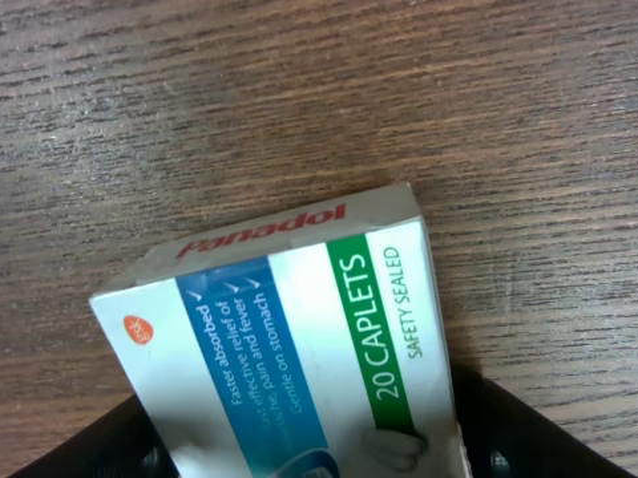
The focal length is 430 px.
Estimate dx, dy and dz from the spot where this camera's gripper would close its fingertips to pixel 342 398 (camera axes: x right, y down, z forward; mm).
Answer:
(1, -8, -24)

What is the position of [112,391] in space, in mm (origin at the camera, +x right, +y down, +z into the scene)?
(-48, 36, 102)

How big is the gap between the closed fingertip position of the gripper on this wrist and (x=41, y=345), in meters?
0.067

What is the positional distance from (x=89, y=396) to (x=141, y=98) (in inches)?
2.78

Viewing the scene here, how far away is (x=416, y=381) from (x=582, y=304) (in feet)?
0.139

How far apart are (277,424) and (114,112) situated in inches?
2.51

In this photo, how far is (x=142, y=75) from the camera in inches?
3.09

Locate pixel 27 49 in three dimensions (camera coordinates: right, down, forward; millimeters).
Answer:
(-53, -34, 79)

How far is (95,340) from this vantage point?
9.8 centimetres

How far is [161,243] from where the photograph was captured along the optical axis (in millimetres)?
88

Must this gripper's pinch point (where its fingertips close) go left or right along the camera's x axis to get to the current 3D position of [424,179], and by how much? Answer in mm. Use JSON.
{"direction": "right", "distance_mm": 17}

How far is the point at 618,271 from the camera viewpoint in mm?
83

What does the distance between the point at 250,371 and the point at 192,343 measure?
0.034 feet

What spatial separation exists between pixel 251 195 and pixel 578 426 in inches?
3.50

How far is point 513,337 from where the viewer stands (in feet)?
0.292

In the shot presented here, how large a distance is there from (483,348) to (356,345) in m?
0.038

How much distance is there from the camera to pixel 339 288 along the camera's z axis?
65 mm

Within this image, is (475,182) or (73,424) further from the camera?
(73,424)

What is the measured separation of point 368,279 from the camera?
64 millimetres

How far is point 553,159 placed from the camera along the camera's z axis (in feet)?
0.252

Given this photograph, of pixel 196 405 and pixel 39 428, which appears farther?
pixel 39 428

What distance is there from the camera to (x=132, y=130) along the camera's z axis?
0.269 ft

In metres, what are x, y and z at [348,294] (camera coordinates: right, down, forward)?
(0.005, 0.008, 0.065)
